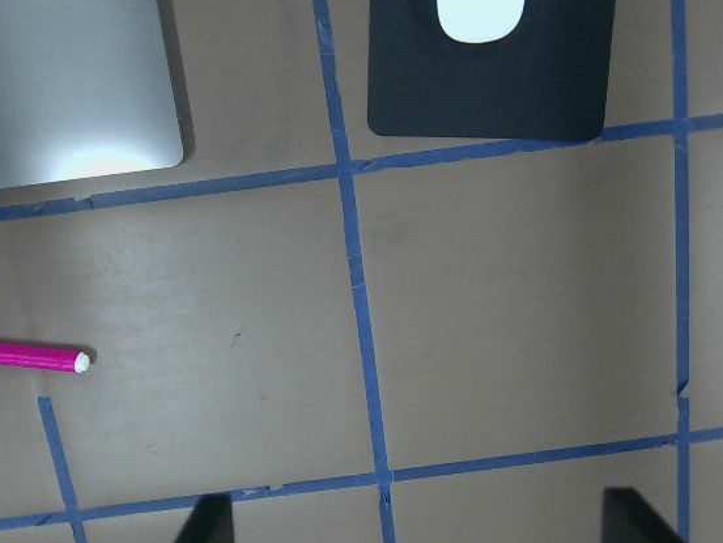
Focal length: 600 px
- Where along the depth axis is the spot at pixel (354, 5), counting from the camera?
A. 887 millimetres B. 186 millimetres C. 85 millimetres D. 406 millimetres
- D
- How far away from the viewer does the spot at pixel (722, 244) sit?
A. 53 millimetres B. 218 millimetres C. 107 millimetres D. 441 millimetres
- D
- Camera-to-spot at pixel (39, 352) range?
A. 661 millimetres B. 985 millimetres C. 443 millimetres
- C
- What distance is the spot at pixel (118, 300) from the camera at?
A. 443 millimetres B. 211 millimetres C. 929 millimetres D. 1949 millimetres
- A
